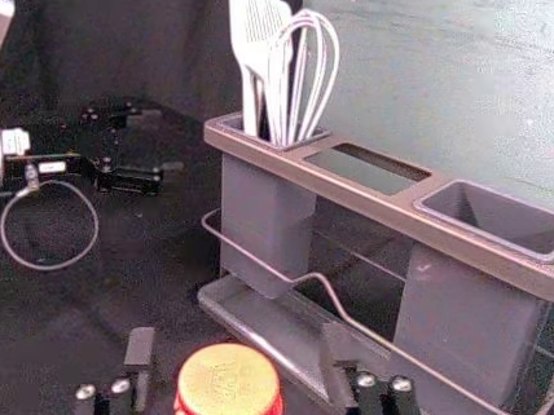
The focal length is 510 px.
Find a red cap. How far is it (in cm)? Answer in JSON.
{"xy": [228, 396], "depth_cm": 13.8}
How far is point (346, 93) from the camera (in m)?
0.96
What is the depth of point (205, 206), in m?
0.58
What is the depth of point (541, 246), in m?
0.25
